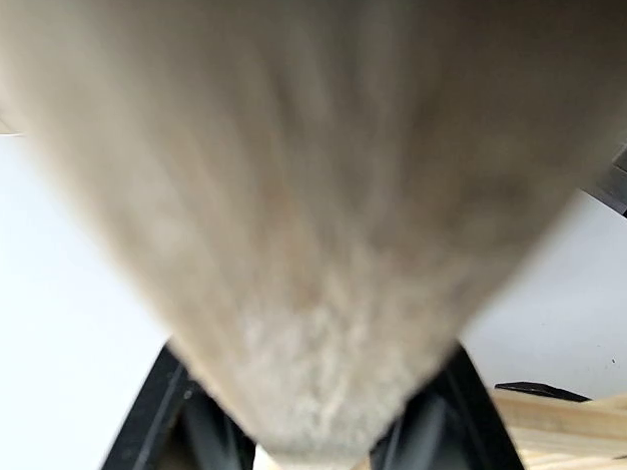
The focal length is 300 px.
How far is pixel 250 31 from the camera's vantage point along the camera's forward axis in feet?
0.111

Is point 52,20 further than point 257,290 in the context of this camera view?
Yes

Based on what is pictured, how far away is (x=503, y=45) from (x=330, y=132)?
0.029m

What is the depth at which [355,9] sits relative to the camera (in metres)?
0.034

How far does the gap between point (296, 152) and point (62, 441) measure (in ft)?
0.728

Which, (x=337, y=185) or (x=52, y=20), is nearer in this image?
(x=337, y=185)

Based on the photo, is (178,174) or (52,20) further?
(52,20)

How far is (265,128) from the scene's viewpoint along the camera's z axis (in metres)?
0.037

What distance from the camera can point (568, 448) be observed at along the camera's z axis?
8.9 cm

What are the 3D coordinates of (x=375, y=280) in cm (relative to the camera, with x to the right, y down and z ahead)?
(0.9, 0.7, 4.4)

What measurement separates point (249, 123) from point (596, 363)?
1.391 ft

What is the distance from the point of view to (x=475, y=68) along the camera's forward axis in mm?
38

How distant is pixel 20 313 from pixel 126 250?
236 millimetres

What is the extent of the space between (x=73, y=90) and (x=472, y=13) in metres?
0.075

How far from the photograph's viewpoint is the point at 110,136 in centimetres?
4.8

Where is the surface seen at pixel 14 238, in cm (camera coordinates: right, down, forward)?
(-24.6, 0.3, 24.8)

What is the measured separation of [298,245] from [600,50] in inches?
3.82

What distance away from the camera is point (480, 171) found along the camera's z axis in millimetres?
42

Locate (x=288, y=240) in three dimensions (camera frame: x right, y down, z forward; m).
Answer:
(-0.003, 0.001, 0.042)

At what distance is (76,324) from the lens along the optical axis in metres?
0.211

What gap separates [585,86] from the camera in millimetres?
75
